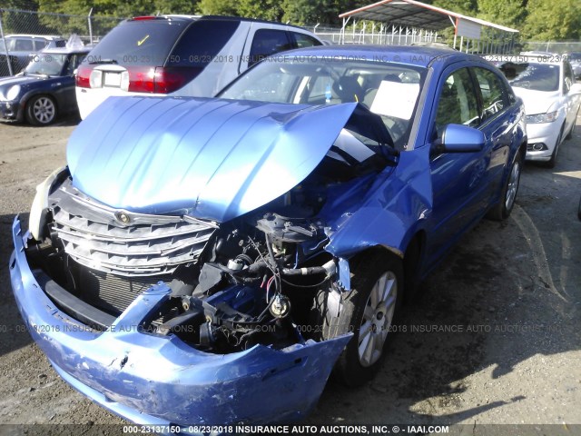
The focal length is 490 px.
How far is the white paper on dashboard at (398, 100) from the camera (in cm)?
329.5
